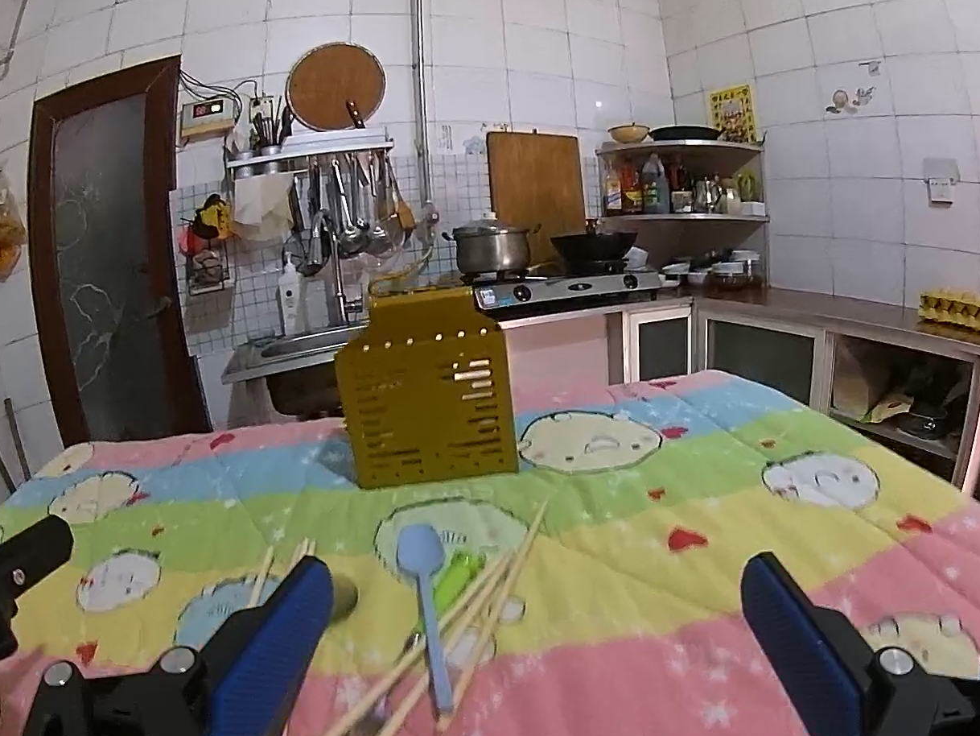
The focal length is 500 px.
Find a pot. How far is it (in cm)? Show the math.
Position in the image: (490, 247)
Opposite edges: (456, 245), (527, 239)
Span in the image = sqrt((527 - 456)**2 + (245 - 239)**2) = 71 px
Physical span ~ 22.8 cm
Depth = focal length * physical span / span in the image = 500 * 22.8 / 71 = 160.6 cm
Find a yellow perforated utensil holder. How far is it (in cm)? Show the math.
Position in the image: (422, 382)
Opposite edges: (340, 396), (508, 375)
Span in the image = sqrt((508 - 340)**2 + (396 - 375)**2) = 169 px
Physical span ~ 15.0 cm
Depth = focal length * physical span / span in the image = 500 * 15.0 / 169 = 44.4 cm
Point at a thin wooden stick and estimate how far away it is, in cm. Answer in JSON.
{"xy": [521, 556], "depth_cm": 32.0}
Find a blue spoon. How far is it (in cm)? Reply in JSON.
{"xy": [418, 552], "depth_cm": 32.2}
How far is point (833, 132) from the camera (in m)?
1.471
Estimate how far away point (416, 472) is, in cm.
44.2
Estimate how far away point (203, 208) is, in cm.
119.1
